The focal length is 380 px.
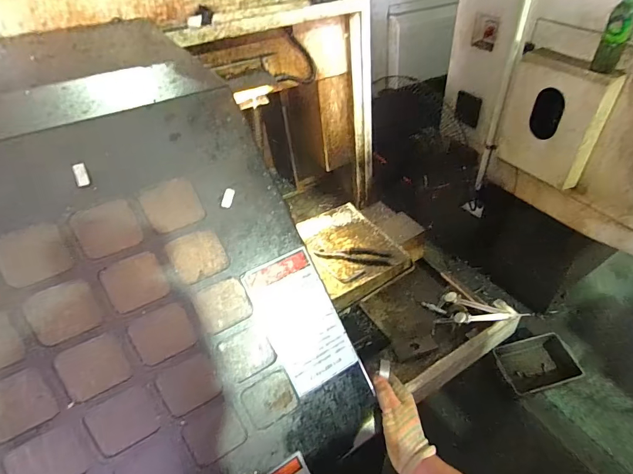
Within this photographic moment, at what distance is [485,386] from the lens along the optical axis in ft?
4.262

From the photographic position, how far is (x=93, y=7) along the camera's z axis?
0.800 metres

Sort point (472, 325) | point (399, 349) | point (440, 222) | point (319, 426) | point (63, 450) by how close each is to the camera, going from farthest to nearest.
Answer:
point (440, 222), point (399, 349), point (472, 325), point (319, 426), point (63, 450)

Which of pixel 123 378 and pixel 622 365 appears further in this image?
pixel 622 365

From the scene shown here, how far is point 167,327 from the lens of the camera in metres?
0.452

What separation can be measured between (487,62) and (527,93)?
9.49 inches

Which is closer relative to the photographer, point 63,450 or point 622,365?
point 63,450

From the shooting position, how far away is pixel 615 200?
1175 millimetres

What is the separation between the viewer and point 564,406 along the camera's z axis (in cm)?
157.5

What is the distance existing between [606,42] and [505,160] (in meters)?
0.611

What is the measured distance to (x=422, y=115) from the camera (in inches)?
73.72

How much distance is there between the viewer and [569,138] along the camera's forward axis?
3.981ft

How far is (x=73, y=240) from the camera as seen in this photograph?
0.432m

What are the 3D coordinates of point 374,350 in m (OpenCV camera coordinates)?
(0.188, 0.358, 1.148)

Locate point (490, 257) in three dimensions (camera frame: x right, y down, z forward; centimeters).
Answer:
(98.0, 11.8, 199.8)

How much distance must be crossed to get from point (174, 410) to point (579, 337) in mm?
1932

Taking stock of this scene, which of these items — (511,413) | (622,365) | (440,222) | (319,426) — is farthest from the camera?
(440,222)

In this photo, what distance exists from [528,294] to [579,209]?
72.8 centimetres

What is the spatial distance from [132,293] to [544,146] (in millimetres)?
1438

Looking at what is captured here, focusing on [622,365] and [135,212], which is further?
[622,365]

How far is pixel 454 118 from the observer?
5.618ft

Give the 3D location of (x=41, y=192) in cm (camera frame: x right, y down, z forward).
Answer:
(-27.5, -4.3, 42.6)

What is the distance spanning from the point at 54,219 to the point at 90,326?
4.62 inches
